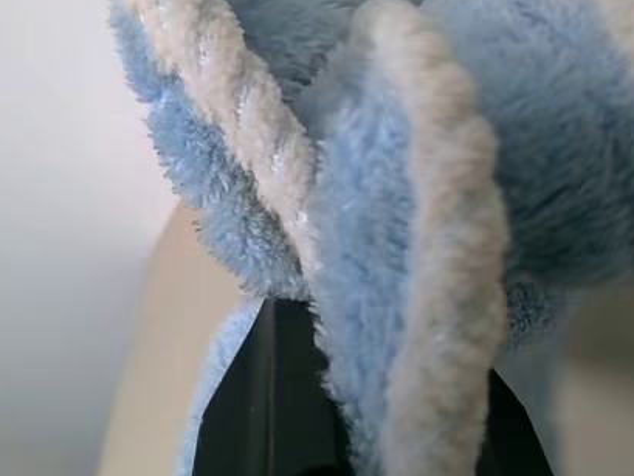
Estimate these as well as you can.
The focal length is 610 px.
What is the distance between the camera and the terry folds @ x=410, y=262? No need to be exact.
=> Close to 0.06 m.
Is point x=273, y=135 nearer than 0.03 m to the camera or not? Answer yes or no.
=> No
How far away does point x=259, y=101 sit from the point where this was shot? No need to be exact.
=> Roughly 0.06 m from the viewpoint.
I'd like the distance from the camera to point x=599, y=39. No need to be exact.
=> Roughly 0.07 m from the viewpoint.
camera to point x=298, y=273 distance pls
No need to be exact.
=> About 0.07 m from the camera.
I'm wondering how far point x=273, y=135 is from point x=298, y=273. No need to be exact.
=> About 0.02 m apart.
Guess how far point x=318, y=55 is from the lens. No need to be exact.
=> Estimated at 0.08 m.
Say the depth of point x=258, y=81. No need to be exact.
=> Roughly 0.06 m from the viewpoint.
